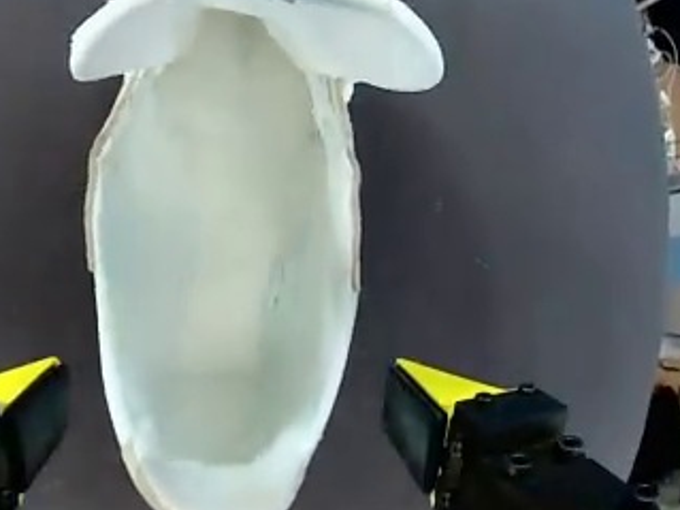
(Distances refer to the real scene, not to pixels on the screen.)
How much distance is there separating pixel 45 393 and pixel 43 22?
21.9cm

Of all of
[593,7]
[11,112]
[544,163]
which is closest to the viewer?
[11,112]

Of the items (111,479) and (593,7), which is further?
(593,7)

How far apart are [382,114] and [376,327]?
0.387 feet

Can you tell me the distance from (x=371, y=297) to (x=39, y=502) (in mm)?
226

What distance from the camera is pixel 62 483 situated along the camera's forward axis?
19.5 cm

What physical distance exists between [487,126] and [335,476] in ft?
0.745

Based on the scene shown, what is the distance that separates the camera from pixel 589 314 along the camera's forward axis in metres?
0.298

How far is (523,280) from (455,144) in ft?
0.319

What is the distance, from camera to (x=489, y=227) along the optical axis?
0.268 m

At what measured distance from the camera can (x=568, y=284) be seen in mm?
290

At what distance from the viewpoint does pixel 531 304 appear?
0.917ft

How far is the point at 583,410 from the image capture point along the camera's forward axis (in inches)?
11.83

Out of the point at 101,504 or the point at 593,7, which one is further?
the point at 593,7

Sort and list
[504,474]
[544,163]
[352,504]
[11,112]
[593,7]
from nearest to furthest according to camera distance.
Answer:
[504,474], [11,112], [352,504], [544,163], [593,7]

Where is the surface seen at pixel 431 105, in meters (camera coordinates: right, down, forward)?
(0.058, -0.086, 0.257)

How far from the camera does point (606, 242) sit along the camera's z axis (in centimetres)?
30.4

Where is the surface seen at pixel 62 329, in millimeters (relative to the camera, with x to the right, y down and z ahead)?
(-137, 42, 196)

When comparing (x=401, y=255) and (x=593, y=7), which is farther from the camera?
(x=593, y=7)

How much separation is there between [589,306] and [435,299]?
0.139 m

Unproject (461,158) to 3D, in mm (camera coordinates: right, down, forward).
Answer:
(75, -55, 263)

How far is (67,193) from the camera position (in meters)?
0.197

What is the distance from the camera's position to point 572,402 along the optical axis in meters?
0.296
